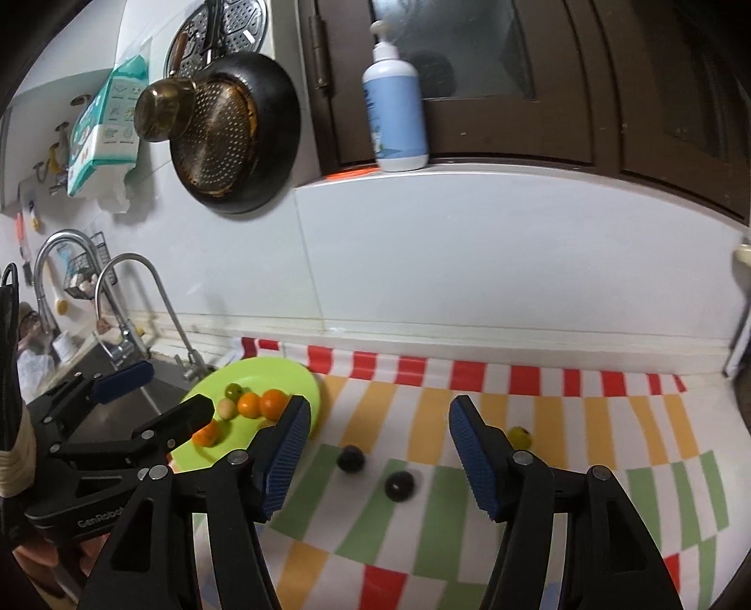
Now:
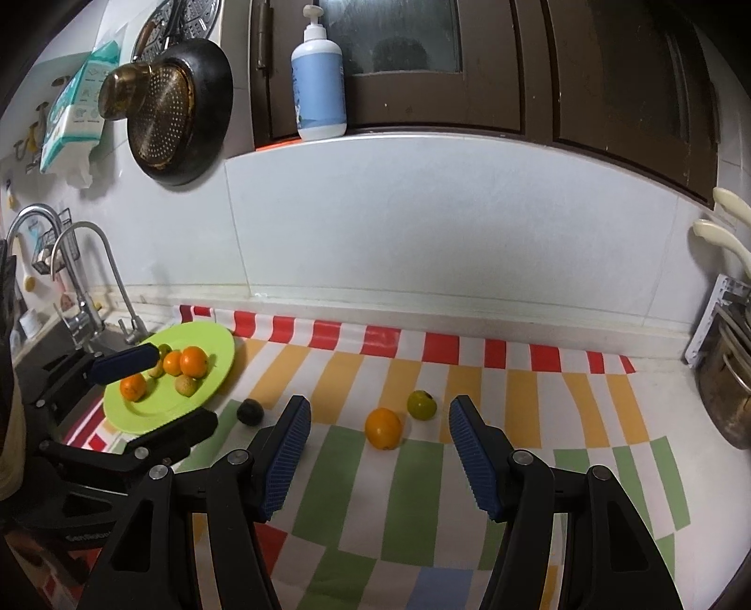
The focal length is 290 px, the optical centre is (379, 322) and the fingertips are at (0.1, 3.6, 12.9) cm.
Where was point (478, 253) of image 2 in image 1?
[558, 288]
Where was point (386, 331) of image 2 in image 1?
[472, 365]
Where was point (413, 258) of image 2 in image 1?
[501, 295]
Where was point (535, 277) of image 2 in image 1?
[605, 308]
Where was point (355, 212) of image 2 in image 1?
[443, 249]
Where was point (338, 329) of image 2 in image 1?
[423, 365]
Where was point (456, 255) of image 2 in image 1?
[539, 291]
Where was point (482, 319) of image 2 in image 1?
[556, 350]
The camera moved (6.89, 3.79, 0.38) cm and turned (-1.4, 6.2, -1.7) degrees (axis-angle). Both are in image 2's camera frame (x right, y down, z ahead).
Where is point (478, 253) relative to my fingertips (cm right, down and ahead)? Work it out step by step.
Match in image 1: (558, 288)
Lens distortion: too large to triangulate
Depth ≈ 30.7 cm
Right of the camera ≈ 11.1 cm
Down from the camera ≈ -7.8 cm
From the fingertips = (right, down, depth) − fingertips = (11.1, -7.8, 30.7) − (0.1, 3.6, 12.9) = (11.0, -11.4, 17.8) cm
Between the fingers? no
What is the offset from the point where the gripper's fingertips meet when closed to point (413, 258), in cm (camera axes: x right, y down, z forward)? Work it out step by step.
Match in image 1: (501, 295)
Lens distortion: too large to triangulate
Depth ≈ 32.7 cm
Right of the camera ≈ 3.9 cm
Down from the camera ≈ -7.4 cm
From the fingertips = (right, down, depth) − fingertips = (3.9, -7.4, 32.7) − (0.1, 3.6, 12.9) = (3.8, -11.0, 19.8) cm
Between the fingers? no
